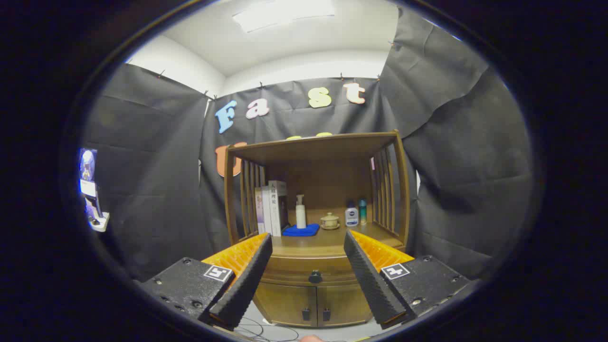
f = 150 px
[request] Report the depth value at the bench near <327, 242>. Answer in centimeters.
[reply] roughly 48.7 cm
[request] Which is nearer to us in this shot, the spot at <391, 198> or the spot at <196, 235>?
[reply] the spot at <391, 198>
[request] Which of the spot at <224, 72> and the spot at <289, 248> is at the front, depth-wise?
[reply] the spot at <289, 248>
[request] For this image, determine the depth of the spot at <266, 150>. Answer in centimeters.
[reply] roughly 50.3 cm
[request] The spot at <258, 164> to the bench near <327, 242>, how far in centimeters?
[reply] roughly 49.3 cm
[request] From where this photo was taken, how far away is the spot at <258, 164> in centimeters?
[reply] roughly 69.0 cm
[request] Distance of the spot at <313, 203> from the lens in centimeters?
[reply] roughly 73.3 cm
